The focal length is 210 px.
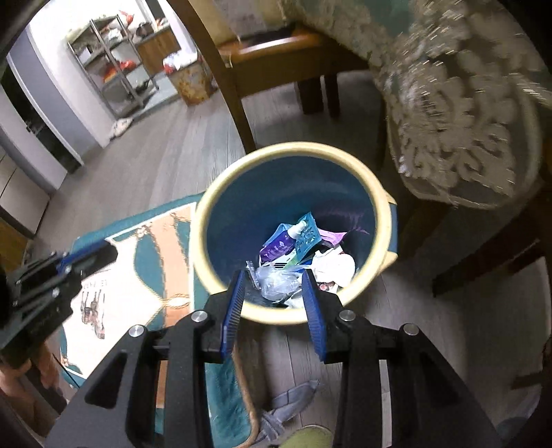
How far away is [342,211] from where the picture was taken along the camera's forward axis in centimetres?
35.9

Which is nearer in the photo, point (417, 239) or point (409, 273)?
point (417, 239)

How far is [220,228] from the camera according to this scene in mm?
322

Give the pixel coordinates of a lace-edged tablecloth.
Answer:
(465, 103)

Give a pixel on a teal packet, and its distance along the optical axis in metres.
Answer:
(306, 234), 0.392 metres

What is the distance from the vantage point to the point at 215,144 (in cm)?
82.6

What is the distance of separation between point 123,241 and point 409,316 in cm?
62.9

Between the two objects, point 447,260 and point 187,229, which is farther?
point 447,260

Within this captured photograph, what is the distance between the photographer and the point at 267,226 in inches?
17.53

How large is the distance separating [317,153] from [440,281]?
37.1cm

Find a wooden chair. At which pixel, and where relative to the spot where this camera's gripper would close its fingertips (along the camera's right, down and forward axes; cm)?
[241, 69], offset (-5.4, -28.7, 14.1)

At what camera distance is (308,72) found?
0.29 metres

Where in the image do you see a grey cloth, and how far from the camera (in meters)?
[289, 406], 0.271 meters

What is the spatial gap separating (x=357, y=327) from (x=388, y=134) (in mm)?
251

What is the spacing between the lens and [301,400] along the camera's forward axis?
0.29m

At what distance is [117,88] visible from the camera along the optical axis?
1517 mm

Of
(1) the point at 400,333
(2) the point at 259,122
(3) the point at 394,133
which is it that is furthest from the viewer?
(2) the point at 259,122

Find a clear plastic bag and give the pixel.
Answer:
(276,281)

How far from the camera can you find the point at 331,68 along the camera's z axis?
0.28m

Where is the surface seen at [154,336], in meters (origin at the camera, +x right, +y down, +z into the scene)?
(-0.046, 0.043, 0.064)

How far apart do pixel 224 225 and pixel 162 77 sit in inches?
133.93

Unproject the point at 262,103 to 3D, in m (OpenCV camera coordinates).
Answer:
(-0.058, -0.607, 0.925)
